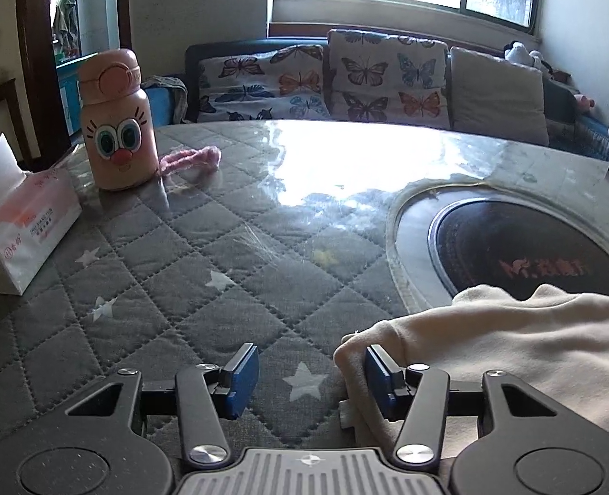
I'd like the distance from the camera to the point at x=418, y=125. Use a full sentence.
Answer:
The distance between the lens and the point at x=418, y=125 is 1633 millimeters.
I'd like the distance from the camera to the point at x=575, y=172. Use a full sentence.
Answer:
The distance between the lens and the point at x=575, y=172 is 472 millimeters.
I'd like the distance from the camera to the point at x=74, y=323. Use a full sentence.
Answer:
The distance between the lens and the point at x=74, y=323 is 209 millimeters.
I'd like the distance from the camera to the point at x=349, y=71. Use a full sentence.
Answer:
The distance between the lens and the point at x=349, y=71 is 1591 millimeters.
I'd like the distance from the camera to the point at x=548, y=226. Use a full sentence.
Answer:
The distance between the lens and the point at x=548, y=226 is 329 millimeters.
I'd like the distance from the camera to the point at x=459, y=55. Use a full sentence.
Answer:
The distance between the lens and the point at x=459, y=55 is 1549 millimeters.
